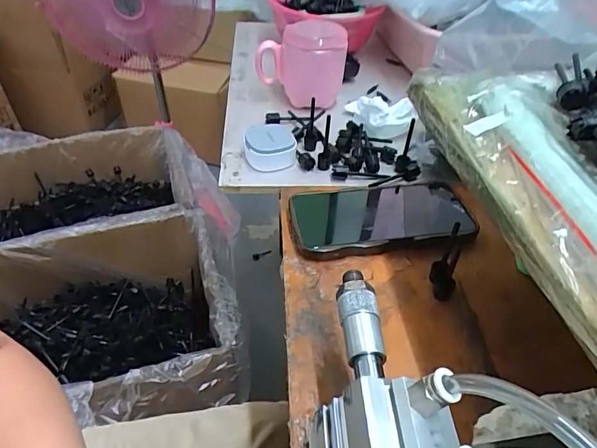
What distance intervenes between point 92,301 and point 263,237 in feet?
2.139

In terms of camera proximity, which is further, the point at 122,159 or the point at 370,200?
the point at 122,159

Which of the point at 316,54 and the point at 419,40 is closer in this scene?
the point at 316,54

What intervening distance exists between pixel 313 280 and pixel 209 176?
0.748 m

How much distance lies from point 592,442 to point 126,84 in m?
1.638

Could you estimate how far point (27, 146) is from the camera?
3.179 feet

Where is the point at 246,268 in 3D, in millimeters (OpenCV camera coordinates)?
(-161, 137, 1335)

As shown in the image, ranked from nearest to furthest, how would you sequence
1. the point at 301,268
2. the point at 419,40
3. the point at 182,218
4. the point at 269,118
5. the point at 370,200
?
the point at 301,268 → the point at 370,200 → the point at 269,118 → the point at 419,40 → the point at 182,218

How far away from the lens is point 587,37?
1.015 feet

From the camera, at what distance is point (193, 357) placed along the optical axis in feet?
1.933

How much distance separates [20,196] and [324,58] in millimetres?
851

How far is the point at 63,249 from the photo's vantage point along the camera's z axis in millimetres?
754

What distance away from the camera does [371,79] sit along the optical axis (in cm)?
62.3

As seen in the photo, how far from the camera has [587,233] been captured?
0.195m

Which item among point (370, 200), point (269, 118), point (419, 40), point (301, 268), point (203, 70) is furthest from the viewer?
point (203, 70)

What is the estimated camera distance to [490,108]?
0.932 ft

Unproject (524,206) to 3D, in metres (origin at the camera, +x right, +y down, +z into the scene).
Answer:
(0.117, -0.009, 0.225)

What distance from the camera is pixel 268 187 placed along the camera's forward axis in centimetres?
45.4

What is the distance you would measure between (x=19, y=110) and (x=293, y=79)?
5.479 feet

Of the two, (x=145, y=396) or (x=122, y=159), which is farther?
(x=122, y=159)

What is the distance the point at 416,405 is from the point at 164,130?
941 millimetres

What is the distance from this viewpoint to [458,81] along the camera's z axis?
326 millimetres

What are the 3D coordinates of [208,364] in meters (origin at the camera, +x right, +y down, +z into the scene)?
(-0.122, 0.191, 0.589)
